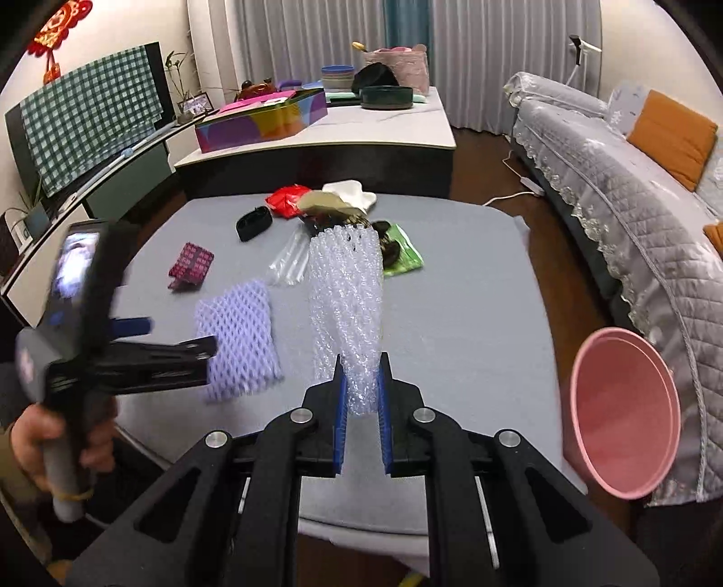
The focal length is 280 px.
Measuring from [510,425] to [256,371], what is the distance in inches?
9.26

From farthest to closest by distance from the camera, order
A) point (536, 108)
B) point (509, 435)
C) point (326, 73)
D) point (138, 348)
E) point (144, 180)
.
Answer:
point (144, 180) → point (536, 108) → point (326, 73) → point (138, 348) → point (509, 435)

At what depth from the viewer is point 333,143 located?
40.6 cm

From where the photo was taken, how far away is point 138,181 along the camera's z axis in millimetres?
1002

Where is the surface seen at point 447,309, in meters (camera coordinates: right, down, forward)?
(0.092, 0.014, 0.288)

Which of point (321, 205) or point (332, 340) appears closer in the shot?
point (332, 340)

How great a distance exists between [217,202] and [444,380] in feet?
1.75

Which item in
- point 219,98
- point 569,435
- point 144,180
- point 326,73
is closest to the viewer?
point 569,435

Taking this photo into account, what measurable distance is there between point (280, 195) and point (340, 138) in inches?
5.57

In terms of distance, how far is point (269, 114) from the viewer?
0.41 m

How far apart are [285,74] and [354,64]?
57.9 cm

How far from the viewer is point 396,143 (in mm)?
387

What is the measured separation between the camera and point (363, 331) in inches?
5.27

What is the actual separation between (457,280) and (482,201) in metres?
0.90

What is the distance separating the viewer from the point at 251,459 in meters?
0.06

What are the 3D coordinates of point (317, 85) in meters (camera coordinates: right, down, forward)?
(-0.156, -0.756, 0.774)

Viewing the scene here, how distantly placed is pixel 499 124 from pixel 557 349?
6.417ft

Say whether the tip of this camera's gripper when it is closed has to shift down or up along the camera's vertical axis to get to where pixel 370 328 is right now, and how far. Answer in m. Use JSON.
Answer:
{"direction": "up", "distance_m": 0.021}

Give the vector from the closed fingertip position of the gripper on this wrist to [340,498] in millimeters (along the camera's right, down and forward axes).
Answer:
(-17, 120, 44)

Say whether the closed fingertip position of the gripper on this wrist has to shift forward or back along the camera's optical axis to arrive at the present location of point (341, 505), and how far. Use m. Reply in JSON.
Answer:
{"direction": "forward", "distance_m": 0.040}

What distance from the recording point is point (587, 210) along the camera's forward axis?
62.2 centimetres

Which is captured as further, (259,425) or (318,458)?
(259,425)

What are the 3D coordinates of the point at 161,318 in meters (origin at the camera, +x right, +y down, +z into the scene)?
(-0.272, 0.030, 0.307)

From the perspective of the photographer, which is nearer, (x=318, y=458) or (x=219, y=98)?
(x=318, y=458)

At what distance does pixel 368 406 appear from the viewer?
0.12 metres

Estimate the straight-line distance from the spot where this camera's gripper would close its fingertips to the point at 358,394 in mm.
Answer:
11

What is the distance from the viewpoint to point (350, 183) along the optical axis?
1.438 feet
